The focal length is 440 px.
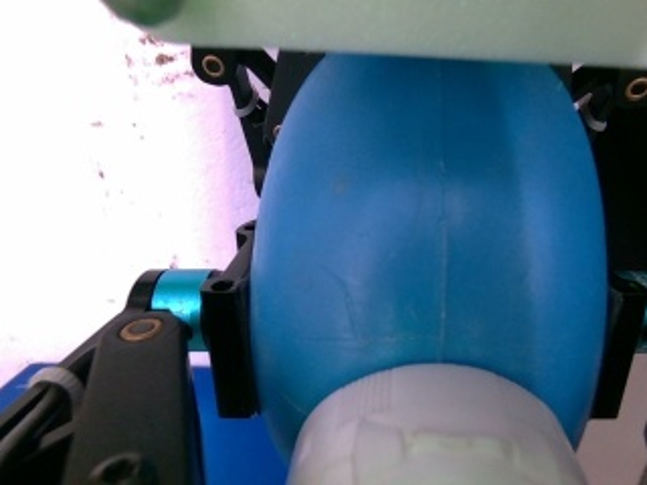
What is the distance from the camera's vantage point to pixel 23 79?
0.276m

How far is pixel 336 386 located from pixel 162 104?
0.249 meters

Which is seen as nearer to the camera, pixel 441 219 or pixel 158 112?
pixel 441 219

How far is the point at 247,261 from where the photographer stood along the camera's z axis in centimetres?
9.4

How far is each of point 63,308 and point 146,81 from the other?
18.0 cm

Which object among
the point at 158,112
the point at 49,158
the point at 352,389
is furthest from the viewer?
the point at 49,158

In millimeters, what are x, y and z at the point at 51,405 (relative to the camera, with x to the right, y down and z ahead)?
(-41, 25, 70)

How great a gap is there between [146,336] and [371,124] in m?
0.050

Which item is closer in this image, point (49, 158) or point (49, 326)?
point (49, 158)

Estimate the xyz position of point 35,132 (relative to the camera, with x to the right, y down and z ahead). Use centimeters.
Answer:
(-17.8, -6.8, 28.8)

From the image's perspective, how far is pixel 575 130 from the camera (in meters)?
0.069

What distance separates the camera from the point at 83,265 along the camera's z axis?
0.321 metres

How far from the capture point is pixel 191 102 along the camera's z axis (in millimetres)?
269

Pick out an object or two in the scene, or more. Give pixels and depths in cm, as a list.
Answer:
- bulb (431,231): 6.5 cm

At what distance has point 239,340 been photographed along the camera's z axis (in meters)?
0.085

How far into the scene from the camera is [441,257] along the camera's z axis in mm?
64

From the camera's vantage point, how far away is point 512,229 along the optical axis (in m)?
0.064

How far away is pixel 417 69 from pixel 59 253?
1.054ft
